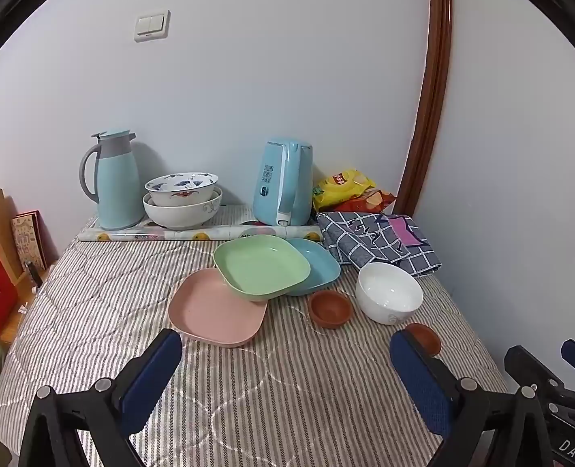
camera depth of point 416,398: 3 in
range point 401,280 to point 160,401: 17 in
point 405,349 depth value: 4 in
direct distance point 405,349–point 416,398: 1 in
